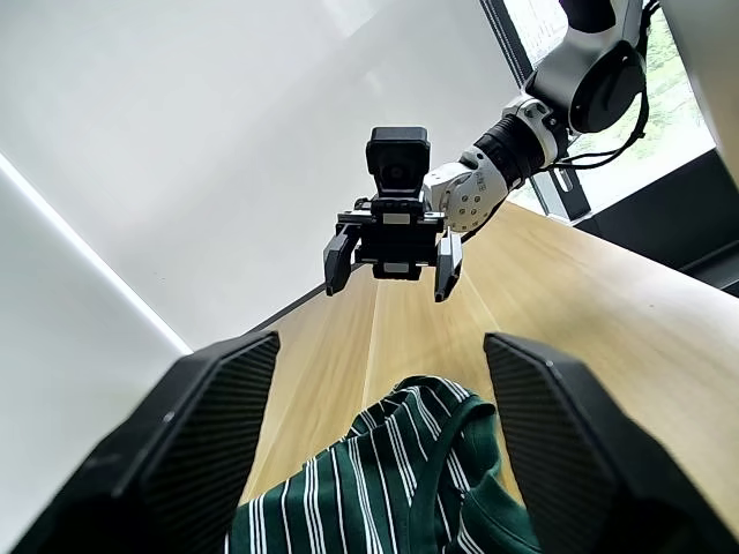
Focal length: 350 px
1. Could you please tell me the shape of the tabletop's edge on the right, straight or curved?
It is straight.
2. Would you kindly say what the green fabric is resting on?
The green fabric is resting on a wooden surface.
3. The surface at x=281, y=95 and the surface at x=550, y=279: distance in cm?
74.0 centimeters
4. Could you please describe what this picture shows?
A white and black robot arm with a two-fingered gripper reaches over a light wooden surface where a dark green cloth with white stripes lies, with dark gripper fingers in the foreground.
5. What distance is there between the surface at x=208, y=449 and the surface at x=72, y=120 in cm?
112.9 centimeters
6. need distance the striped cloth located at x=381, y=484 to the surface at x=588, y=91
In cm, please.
35.6 centimeters
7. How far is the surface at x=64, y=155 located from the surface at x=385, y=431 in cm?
106.9 centimeters
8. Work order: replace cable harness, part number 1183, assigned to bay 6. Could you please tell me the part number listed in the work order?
The part number listed is 1183.
